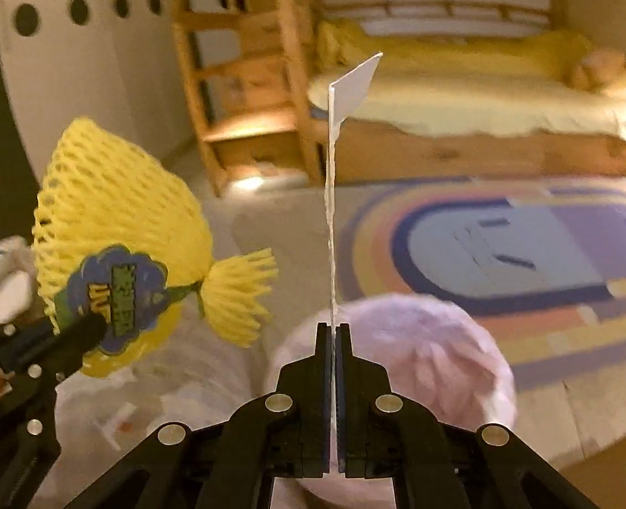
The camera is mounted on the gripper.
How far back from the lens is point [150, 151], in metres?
It's 1.846 m away.
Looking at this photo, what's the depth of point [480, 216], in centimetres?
102.2 cm from the camera.
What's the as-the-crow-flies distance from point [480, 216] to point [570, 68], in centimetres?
The distance is about 139.6 cm.
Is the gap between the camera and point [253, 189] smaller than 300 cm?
Yep
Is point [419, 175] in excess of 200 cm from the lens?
Nope
